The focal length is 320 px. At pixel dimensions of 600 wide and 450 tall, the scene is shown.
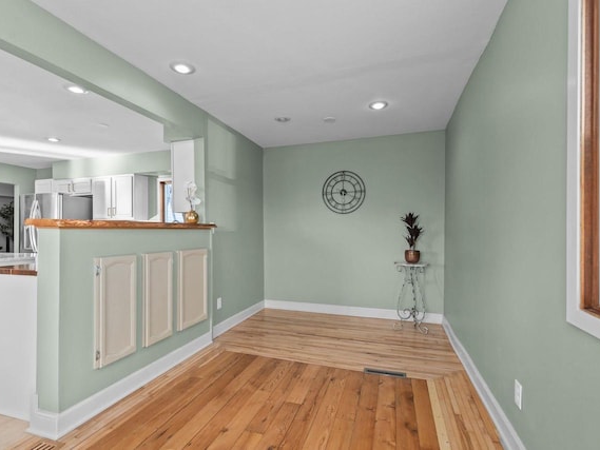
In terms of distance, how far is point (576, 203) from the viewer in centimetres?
110

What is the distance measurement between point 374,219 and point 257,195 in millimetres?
1630

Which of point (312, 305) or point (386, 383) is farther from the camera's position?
point (312, 305)

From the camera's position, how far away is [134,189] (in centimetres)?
492

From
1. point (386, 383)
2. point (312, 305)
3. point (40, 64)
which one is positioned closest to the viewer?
point (40, 64)

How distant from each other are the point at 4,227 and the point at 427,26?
8392 mm

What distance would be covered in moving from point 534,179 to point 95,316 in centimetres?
249

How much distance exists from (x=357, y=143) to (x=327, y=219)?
1.09m

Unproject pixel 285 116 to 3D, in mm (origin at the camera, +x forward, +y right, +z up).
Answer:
(3450, -162, 1163)

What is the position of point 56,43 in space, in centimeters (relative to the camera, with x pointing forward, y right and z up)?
(180, -139, 103)

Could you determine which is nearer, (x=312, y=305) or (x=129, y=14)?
(x=129, y=14)

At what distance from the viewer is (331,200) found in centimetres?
441

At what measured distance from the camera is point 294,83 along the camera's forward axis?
107 inches

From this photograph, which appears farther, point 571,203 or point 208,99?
point 208,99

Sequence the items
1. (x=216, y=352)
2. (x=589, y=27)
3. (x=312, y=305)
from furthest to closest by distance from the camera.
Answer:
(x=312, y=305)
(x=216, y=352)
(x=589, y=27)

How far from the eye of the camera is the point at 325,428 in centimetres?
187

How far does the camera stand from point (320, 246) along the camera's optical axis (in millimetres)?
4468

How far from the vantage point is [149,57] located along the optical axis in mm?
2256

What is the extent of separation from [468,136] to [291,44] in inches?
62.4

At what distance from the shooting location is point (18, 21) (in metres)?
1.61

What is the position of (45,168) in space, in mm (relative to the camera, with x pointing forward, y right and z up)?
(5960, -4790, 1071)

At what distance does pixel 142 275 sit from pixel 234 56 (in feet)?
5.67

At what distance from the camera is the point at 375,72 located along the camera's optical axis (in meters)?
2.53
